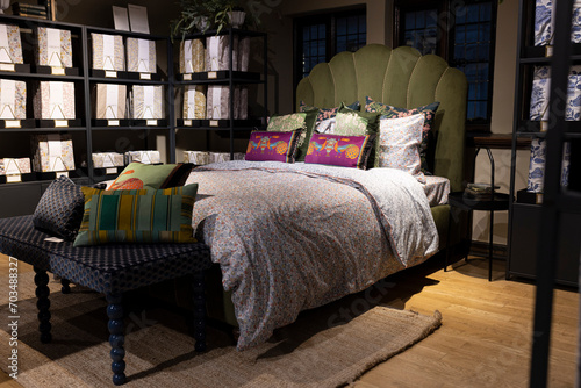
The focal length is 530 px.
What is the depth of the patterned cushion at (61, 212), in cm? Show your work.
Edges: (72, 180), (51, 234)
True size ≈ 26.3 cm
Size in the image = √((72 - 51)² + (234 - 180)²) = 58 px
Depth = focal length · true size / size in the image = 530 · 26.3 / 58 = 240.3 cm
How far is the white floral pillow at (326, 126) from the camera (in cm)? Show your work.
Edges: (316, 123), (335, 123)
True size ≈ 14.0 cm
Size in the image = 335 - 316 = 19 px
Depth = focal length · true size / size in the image = 530 · 14.0 / 19 = 390.5 cm
